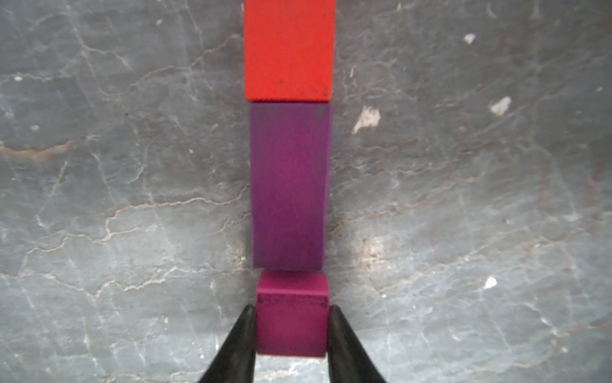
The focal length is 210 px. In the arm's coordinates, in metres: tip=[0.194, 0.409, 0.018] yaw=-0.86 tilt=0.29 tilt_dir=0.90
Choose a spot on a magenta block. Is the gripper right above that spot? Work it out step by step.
Magenta block: pixel (292, 306)
Where the gripper would land: (298, 314)
Offset right in the image: about -0.002 m
Offset up in the image: about 0.012 m
Image right, in the arm's axes = (cos(yaw), sin(yaw)) = (cos(-0.86), sin(-0.86)) = (0.652, -0.758)
Image up, in the arm's axes = (-sin(yaw), cos(yaw)) = (0.758, 0.652)
Move = offset right * image right + offset up * image up = -0.002 * (0.652, -0.758) + 0.012 * (0.758, 0.652) = (0.008, 0.009) m
Target = tip + move = (0.194, 0.409) + (0.008, 0.009) = (0.202, 0.418) m
Length of the move = sqrt(0.008^2 + 0.009^2) = 0.012 m
Lined up (within 0.02 m)? 0.012 < 0.02, so yes
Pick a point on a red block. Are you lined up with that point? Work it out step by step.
Red block: pixel (287, 27)
Where the gripper would land: (298, 314)
Offset right in the image: about -0.004 m
Offset up in the image: about 0.103 m
Image right, in the arm's axes = (cos(yaw), sin(yaw)) = (cos(-0.86), sin(-0.86)) = (0.652, -0.758)
Image up, in the arm's axes = (-sin(yaw), cos(yaw)) = (0.758, 0.652)
Move = offset right * image right + offset up * image up = -0.004 * (0.652, -0.758) + 0.103 * (0.758, 0.652) = (0.075, 0.070) m
Target = tip + move = (0.194, 0.409) + (0.075, 0.070) = (0.269, 0.479) m
Length of the move = sqrt(0.075^2 + 0.070^2) = 0.103 m
Lined up (within 0.02 m)? 0.103 >= 0.02, so no
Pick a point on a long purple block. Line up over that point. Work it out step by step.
Long purple block: pixel (290, 126)
Where the gripper would land: (298, 314)
Offset right in the image: about -0.003 m
Offset up in the image: about 0.074 m
Image right, in the arm's axes = (cos(yaw), sin(yaw)) = (cos(-0.86), sin(-0.86)) = (0.652, -0.758)
Image up, in the arm's axes = (-sin(yaw), cos(yaw)) = (0.758, 0.652)
Move = offset right * image right + offset up * image up = -0.003 * (0.652, -0.758) + 0.074 * (0.758, 0.652) = (0.054, 0.051) m
Target = tip + move = (0.194, 0.409) + (0.054, 0.051) = (0.248, 0.460) m
Length of the move = sqrt(0.054^2 + 0.051^2) = 0.074 m
Lined up to begin with (within 0.02 m)? 0.074 >= 0.02, so no
